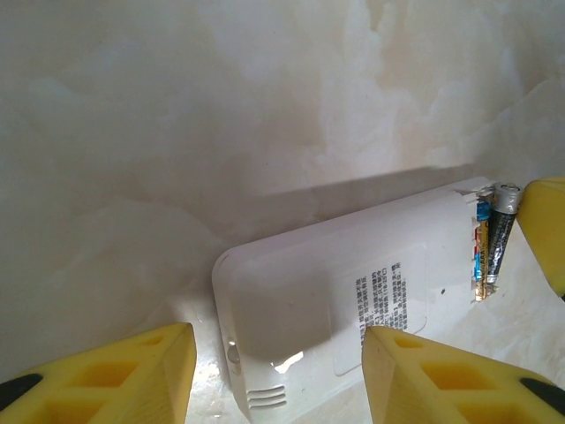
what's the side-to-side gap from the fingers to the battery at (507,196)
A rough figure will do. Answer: right by 9 cm
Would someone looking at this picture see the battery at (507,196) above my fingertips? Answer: yes
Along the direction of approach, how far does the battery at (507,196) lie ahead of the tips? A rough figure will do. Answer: around 5 cm
